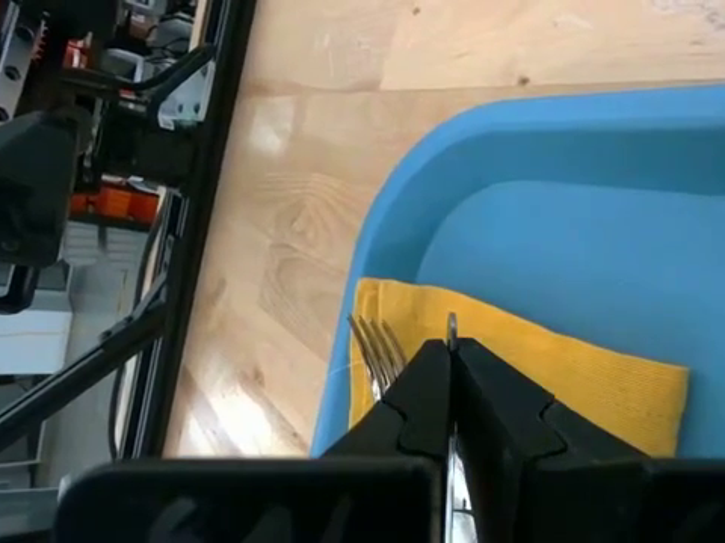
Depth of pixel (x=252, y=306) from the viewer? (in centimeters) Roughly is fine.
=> ~34 cm
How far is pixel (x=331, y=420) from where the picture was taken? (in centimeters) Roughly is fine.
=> ~20 cm
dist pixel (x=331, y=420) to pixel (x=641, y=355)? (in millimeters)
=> ~123 mm
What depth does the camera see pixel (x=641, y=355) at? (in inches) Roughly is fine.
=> ~5 in
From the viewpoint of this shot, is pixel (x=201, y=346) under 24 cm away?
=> No
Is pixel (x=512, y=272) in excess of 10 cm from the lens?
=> Yes
